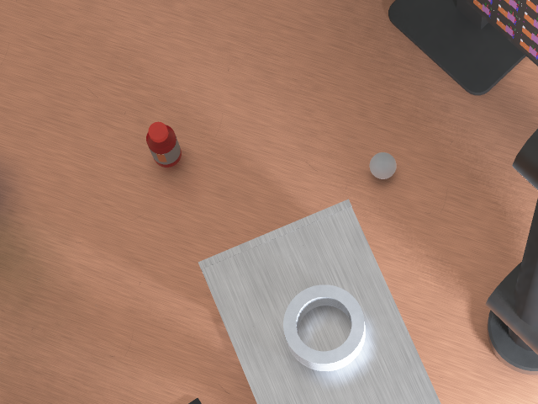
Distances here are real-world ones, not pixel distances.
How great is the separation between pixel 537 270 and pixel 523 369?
417 millimetres

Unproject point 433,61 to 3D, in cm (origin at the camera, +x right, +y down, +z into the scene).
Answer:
(26.8, -23.0, 272.7)

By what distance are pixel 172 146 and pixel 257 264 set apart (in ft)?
1.192

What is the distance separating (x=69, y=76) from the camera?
2.774 meters

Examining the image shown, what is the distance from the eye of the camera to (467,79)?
2.705 m

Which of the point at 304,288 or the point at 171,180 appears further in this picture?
the point at 171,180

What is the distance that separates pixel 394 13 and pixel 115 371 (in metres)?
0.742

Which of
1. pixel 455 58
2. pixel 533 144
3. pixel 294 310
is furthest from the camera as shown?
pixel 455 58

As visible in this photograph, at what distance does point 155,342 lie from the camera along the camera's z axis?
2623mm

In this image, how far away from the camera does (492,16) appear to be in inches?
102.81

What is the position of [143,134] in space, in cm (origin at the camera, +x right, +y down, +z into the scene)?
(-20.6, -11.1, 273.2)

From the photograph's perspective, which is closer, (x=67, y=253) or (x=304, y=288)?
(x=304, y=288)

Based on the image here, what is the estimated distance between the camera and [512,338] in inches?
100.13

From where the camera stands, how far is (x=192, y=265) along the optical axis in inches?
104.59

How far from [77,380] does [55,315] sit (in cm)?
11.2

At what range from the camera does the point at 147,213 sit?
269.0cm

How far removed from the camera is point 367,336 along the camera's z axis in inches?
91.01
